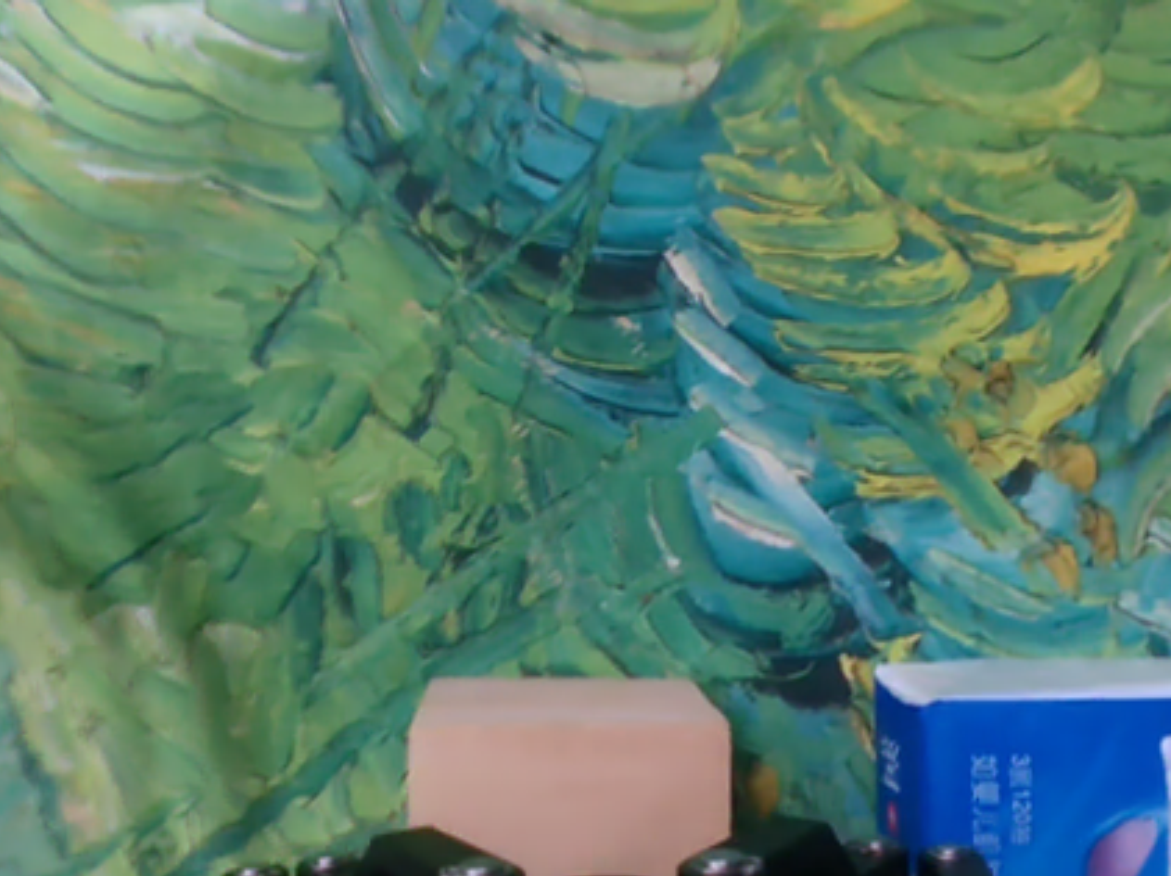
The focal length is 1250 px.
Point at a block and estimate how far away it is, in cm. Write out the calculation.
Location: (568, 766)
Edge pixels: (410, 782), (730, 782)
Apparent span = 730 - 410 = 320 px
Actual span ~ 5.9 cm
Distance = focal length * actual span / apparent span = 1250 * 5.9 / 320 = 23.0 cm
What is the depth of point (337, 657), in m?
0.287
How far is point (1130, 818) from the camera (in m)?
0.257
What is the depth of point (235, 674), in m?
0.284
